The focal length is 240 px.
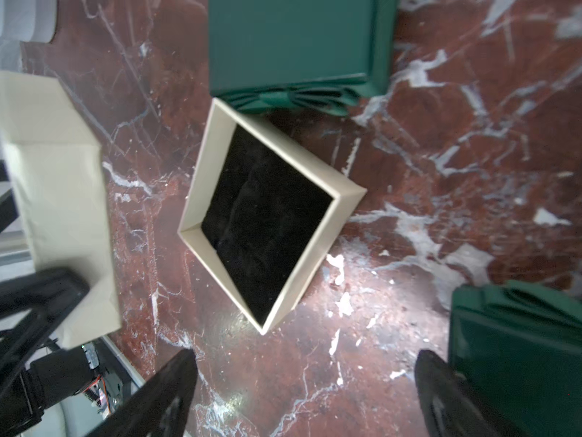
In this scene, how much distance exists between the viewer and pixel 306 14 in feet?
0.302

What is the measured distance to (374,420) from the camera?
5.46 inches

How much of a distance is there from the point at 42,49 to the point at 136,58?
25.6 centimetres

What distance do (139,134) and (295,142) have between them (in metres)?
0.179

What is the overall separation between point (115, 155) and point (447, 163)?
310 mm

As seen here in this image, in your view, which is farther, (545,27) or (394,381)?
(394,381)

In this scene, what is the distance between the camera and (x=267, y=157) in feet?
0.439

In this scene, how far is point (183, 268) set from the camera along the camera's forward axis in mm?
230

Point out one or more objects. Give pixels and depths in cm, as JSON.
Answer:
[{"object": "open box", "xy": [310, 260], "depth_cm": 12.2}]

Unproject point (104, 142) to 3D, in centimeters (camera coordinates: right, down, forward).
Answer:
(-20.7, -7.9, 28.5)

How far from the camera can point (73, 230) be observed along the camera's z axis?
0.304 feet

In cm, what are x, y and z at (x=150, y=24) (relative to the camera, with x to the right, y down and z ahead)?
(-11.3, -14.7, 20.7)

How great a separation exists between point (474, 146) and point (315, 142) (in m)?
0.074

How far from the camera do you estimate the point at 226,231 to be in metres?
0.158

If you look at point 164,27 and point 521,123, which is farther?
point 164,27

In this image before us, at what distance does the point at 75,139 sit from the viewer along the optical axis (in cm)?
8.4

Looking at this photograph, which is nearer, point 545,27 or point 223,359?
point 545,27

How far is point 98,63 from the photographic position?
0.877 ft
